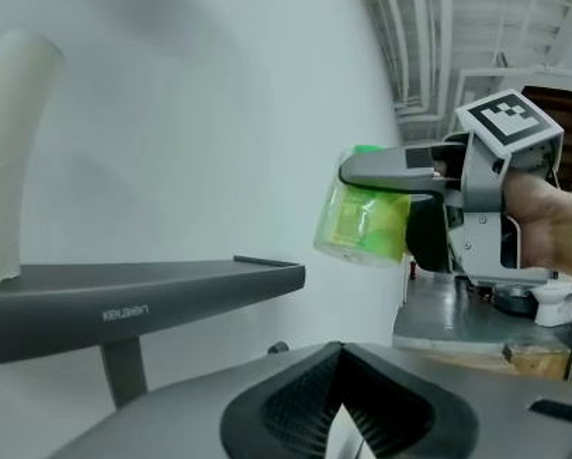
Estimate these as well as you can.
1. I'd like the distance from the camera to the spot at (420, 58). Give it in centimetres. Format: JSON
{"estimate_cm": 118.2}
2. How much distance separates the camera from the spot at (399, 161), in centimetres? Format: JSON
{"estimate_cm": 14.6}
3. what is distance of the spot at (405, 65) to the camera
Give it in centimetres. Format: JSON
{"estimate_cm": 129.9}
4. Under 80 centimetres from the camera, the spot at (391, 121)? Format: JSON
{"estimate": false}
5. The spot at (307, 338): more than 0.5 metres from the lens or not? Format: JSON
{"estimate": false}
